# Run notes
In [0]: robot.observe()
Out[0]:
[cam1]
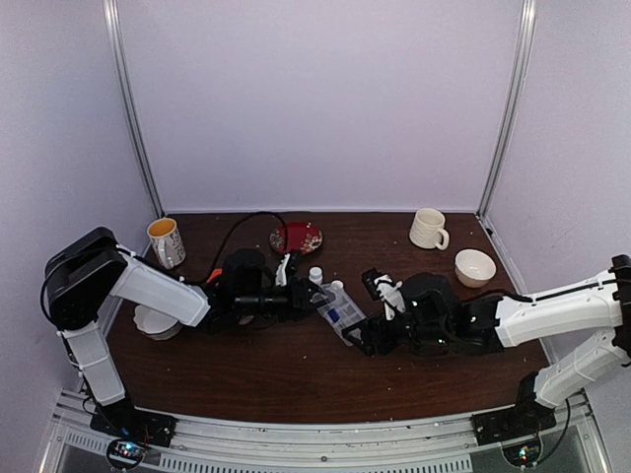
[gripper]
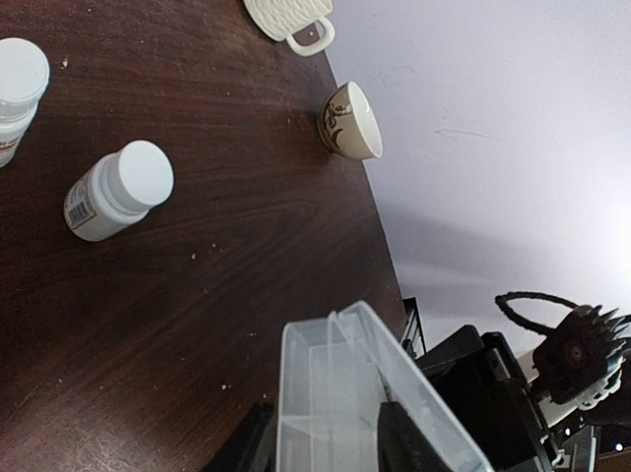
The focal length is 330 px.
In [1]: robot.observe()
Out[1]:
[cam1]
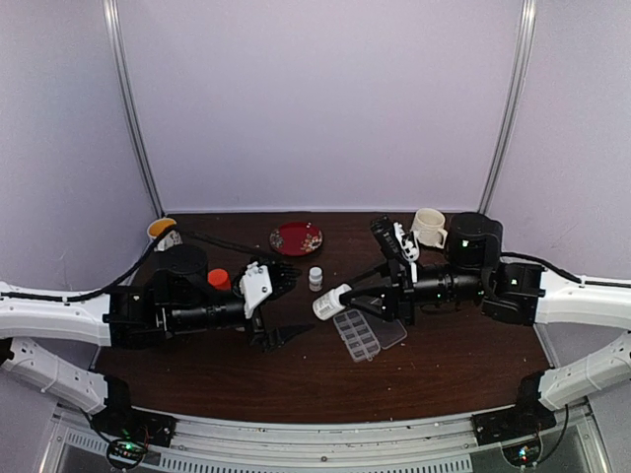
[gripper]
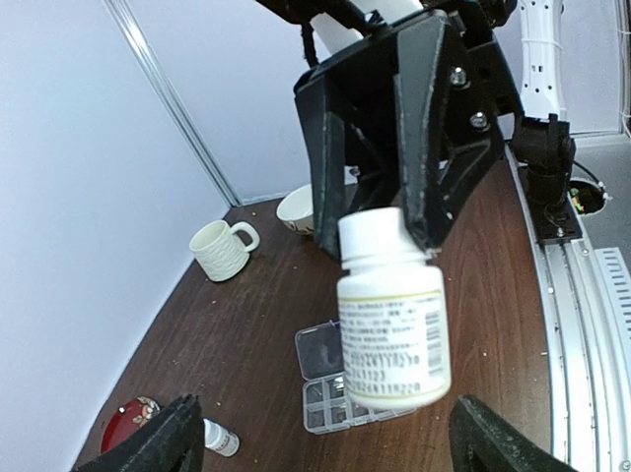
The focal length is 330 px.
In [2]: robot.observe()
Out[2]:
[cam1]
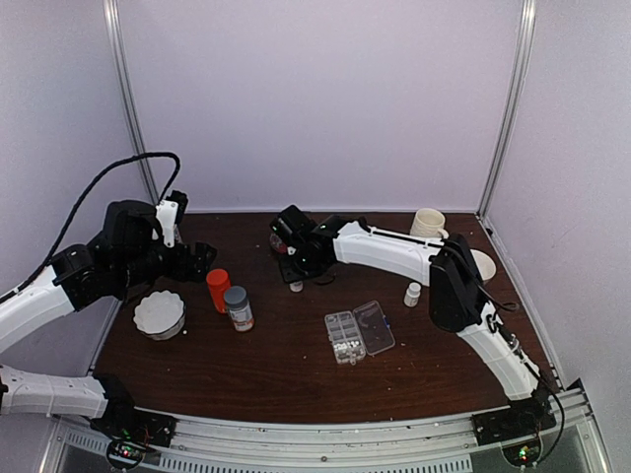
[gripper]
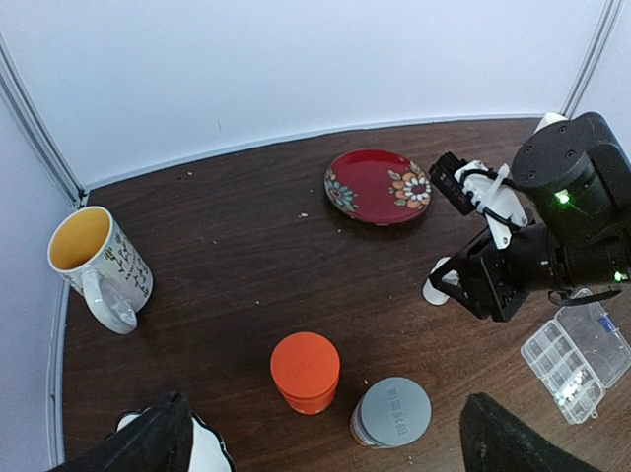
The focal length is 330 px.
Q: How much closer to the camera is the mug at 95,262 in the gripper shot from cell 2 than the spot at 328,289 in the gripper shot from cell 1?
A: 9.2 inches
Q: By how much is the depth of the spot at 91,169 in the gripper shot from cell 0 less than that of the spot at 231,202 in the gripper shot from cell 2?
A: 13.9 inches
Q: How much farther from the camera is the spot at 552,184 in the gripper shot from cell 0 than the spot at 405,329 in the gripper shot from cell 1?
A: 17.6 inches
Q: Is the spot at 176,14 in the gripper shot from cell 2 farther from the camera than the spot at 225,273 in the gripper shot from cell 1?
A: No
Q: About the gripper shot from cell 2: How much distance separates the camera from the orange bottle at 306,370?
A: 9.1 inches
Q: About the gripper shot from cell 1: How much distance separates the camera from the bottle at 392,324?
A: 3.4 inches
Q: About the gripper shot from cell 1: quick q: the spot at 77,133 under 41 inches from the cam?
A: Yes
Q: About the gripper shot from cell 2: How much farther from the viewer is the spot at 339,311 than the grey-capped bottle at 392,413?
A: 6.4 inches
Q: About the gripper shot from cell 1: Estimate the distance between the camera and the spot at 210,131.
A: 32.2 inches
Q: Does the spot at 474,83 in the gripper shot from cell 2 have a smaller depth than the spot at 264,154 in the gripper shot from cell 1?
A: Yes
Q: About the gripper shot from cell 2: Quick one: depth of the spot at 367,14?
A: 17.1 inches
